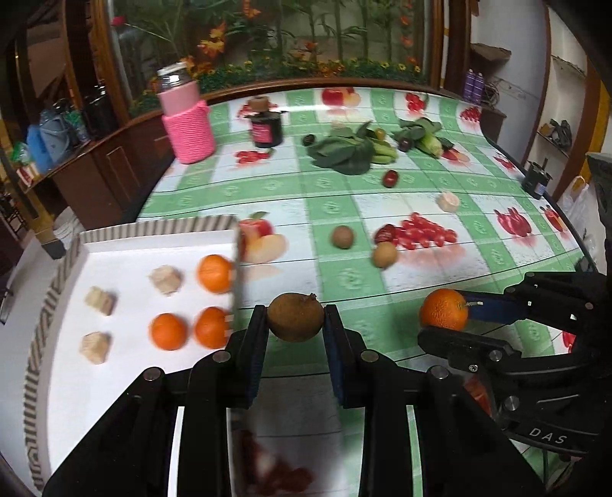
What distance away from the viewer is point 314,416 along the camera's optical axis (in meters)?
0.131

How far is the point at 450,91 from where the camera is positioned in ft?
3.431

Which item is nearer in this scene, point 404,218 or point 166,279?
point 166,279

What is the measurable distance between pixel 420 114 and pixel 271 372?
0.610m

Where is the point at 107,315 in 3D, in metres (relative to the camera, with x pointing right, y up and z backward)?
(-0.185, -0.063, -0.172)

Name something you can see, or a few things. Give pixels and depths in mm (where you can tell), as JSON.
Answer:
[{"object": "tray", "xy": [57, 268]}, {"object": "table", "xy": [291, 184], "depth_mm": 303}]

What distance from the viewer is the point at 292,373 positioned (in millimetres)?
154

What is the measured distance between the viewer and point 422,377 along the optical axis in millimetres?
66

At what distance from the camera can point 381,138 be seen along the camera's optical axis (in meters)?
0.383

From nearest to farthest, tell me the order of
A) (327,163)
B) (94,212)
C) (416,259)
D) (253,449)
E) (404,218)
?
(253,449)
(416,259)
(404,218)
(327,163)
(94,212)

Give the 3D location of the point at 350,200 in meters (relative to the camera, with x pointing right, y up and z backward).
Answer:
(0.067, 0.061, -0.275)

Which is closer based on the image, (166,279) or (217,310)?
(217,310)

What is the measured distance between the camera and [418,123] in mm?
361

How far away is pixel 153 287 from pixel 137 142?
4.126ft

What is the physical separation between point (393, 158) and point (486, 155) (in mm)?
313

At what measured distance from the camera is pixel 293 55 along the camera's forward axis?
0.895 m

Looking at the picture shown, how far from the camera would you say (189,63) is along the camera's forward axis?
782 millimetres

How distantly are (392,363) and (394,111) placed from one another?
566mm
